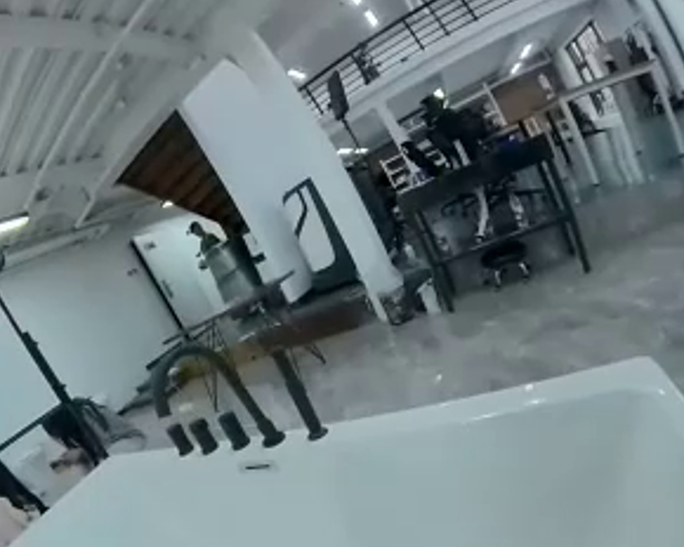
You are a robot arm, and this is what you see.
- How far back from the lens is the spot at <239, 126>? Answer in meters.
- 3.81 meters
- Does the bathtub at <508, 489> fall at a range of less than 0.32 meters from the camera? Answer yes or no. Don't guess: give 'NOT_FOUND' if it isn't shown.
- no
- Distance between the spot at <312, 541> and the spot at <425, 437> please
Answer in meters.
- 0.35 meters
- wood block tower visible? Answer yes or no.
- no
